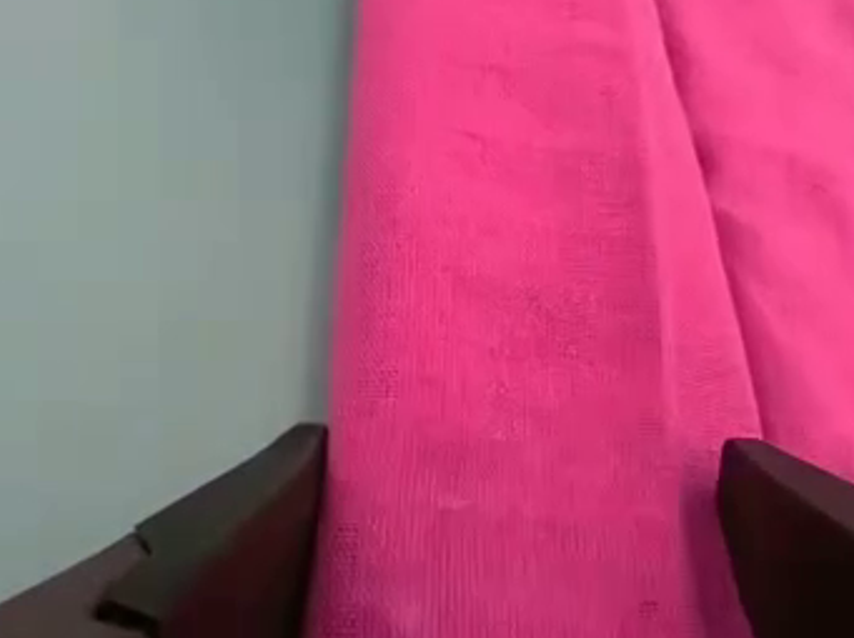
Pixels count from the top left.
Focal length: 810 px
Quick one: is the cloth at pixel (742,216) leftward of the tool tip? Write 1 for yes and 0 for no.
0

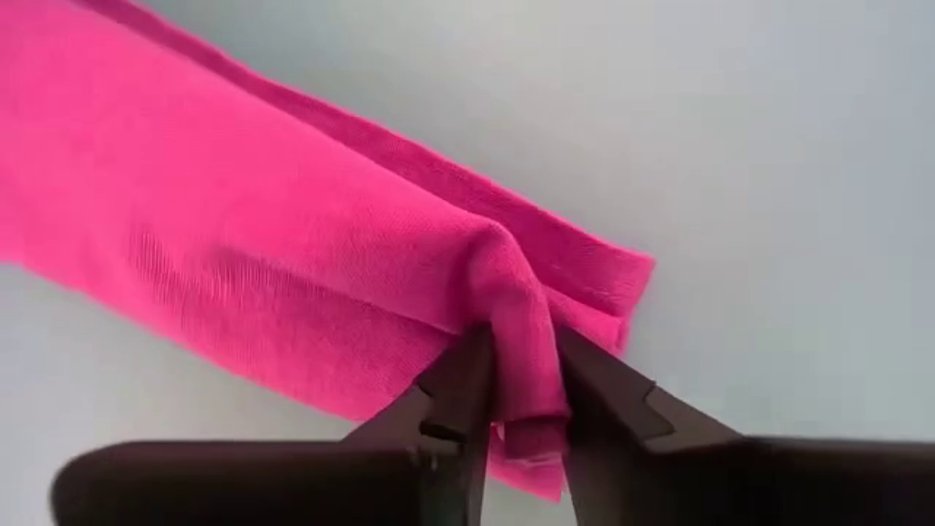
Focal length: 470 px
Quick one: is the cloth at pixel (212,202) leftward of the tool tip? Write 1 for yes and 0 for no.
1

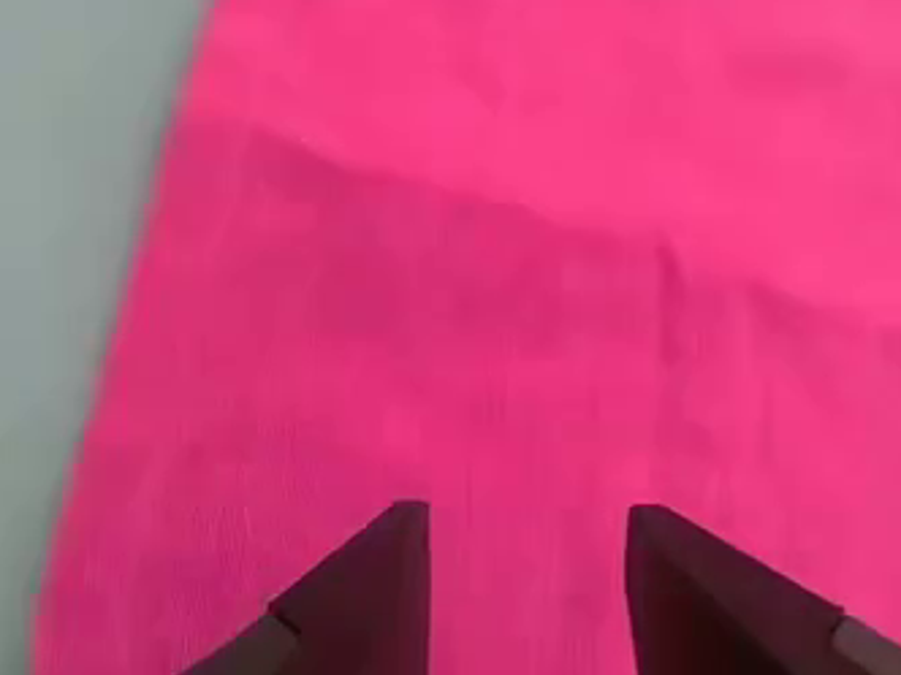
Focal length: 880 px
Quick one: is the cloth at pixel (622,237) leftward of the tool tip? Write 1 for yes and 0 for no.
0

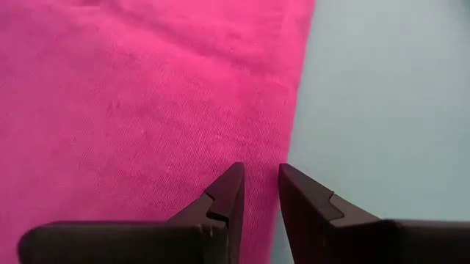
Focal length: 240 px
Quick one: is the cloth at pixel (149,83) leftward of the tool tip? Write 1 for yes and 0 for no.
1

